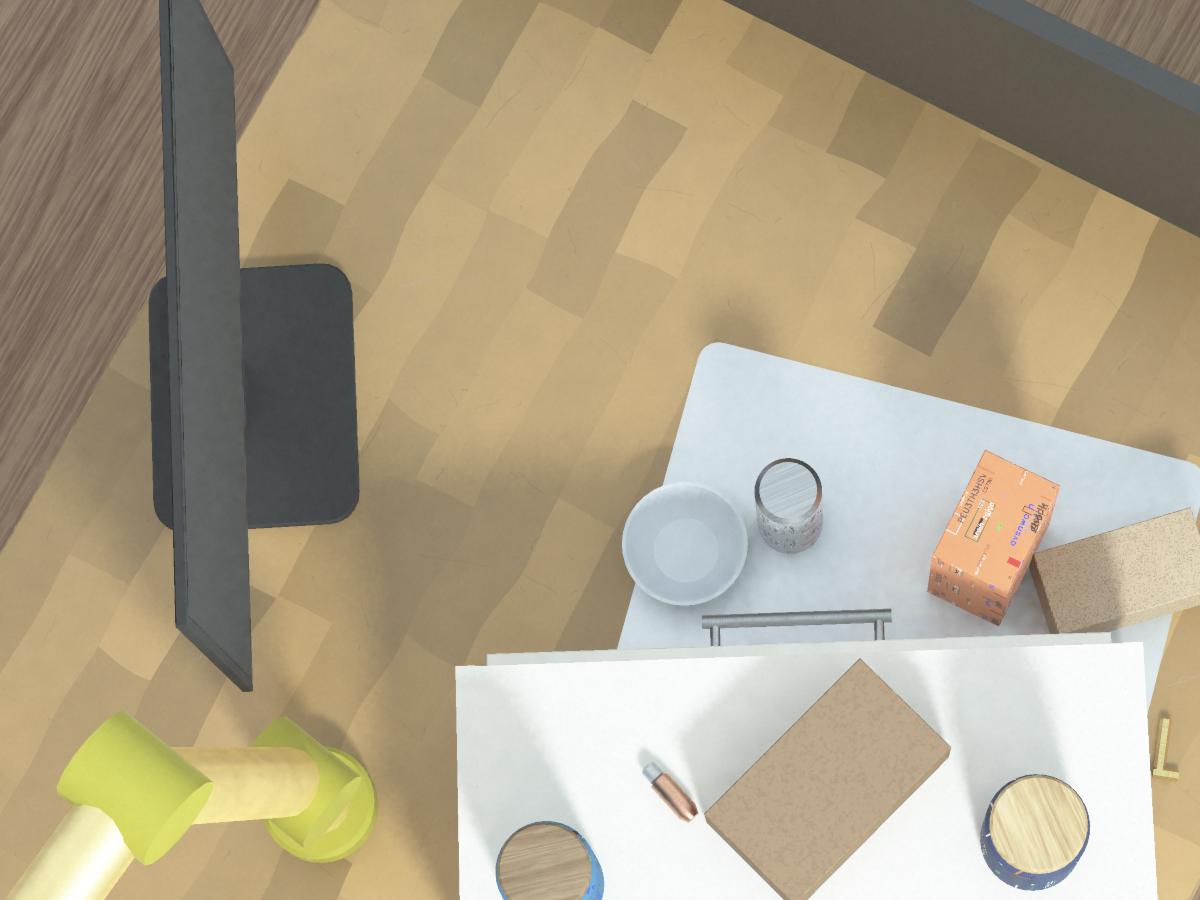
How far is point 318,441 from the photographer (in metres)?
3.148

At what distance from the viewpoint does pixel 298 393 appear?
3.158 m

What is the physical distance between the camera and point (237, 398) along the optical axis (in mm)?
3040

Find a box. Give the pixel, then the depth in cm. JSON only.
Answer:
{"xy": [1120, 575], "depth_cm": 302.8}

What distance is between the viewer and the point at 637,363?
3.156 metres

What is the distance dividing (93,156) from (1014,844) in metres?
1.763

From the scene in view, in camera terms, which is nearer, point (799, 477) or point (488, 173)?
point (799, 477)

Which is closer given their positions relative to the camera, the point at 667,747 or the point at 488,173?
the point at 667,747

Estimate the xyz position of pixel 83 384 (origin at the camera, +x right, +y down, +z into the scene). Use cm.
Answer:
(-55.8, -7.1, 413.7)

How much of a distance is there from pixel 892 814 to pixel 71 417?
58.95 inches

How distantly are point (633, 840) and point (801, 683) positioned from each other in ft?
0.575

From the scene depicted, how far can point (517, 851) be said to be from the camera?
2783mm

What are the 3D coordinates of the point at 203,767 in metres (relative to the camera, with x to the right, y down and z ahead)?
(-0.268, 0.215, 2.589)

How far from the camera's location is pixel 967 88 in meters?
3.096

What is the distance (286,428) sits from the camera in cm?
315.2

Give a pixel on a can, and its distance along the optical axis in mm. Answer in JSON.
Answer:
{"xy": [789, 505], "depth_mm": 2987}

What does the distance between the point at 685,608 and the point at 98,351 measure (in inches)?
48.17

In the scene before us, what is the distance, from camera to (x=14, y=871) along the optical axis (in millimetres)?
3099
